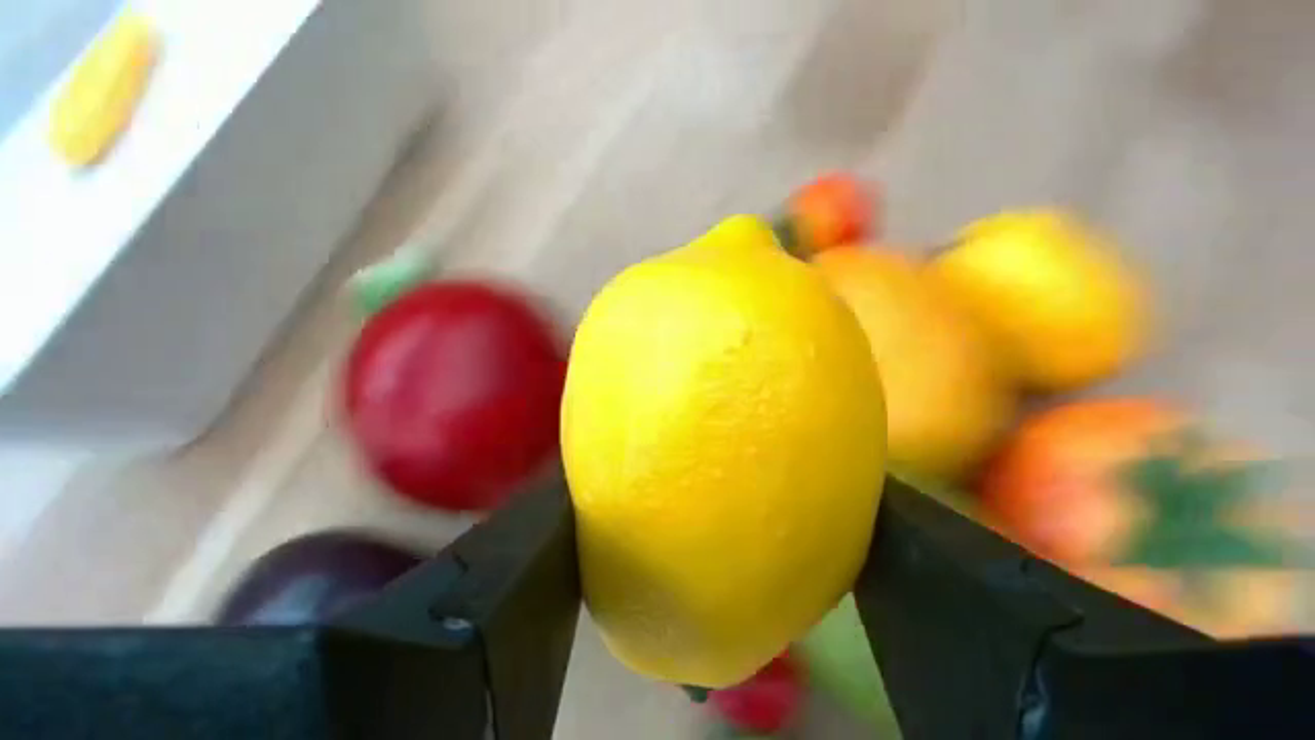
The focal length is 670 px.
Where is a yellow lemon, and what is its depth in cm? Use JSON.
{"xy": [724, 412], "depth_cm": 8.1}
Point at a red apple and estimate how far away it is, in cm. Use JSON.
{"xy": [455, 377], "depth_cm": 17.3}
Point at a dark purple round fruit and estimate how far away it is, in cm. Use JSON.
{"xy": [331, 566], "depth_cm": 17.3}
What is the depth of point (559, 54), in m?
0.27
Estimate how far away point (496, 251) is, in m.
0.24
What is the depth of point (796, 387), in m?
0.08
